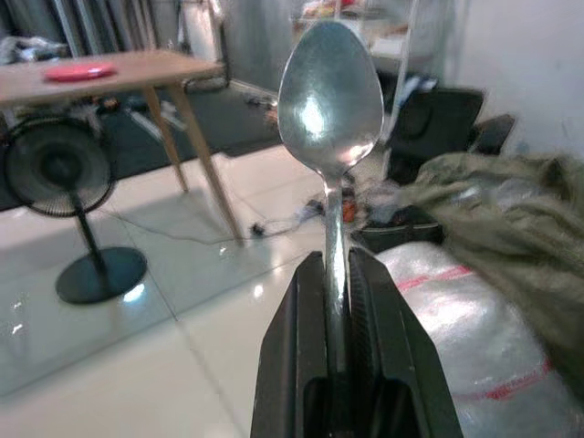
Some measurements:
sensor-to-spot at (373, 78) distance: 13 centimeters
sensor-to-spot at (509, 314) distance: 81 centimeters
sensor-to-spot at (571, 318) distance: 77 centimeters
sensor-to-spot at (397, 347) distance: 7 centimeters
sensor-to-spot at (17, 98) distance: 89 centimeters
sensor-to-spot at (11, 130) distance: 108 centimeters
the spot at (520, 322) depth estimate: 80 centimeters
